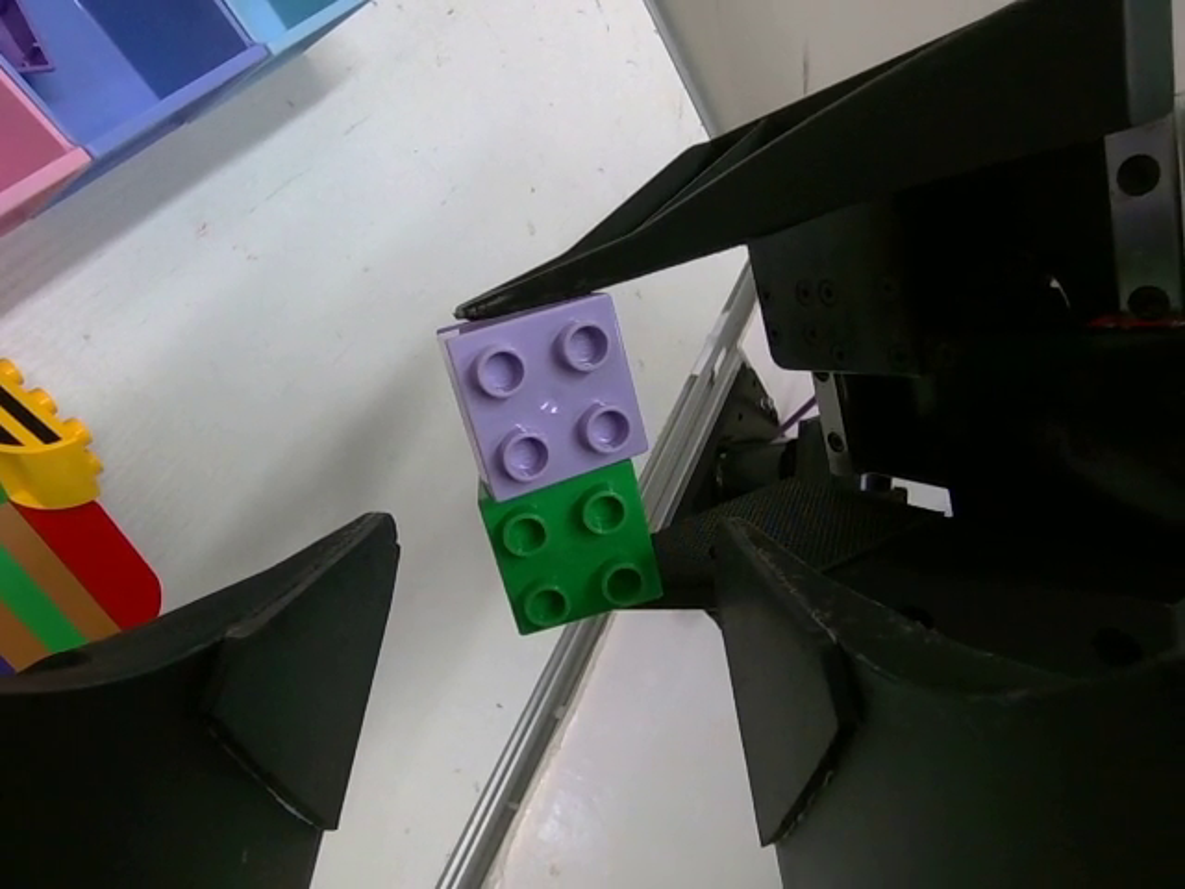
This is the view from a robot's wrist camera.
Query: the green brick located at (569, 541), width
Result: 3.1 centimeters
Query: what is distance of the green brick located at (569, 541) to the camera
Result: 14.7 centimeters
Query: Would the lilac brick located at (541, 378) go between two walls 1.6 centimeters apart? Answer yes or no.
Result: no
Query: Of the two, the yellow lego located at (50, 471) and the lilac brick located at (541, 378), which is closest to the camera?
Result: the lilac brick
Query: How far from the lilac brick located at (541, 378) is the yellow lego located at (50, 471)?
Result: 17.3 centimeters
